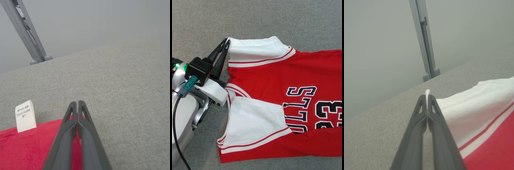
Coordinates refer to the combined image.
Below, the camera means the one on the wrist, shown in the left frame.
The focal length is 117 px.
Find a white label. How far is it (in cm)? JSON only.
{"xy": [25, 116], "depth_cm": 12.8}
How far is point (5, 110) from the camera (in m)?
0.18
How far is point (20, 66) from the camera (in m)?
0.58
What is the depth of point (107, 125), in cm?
13.1
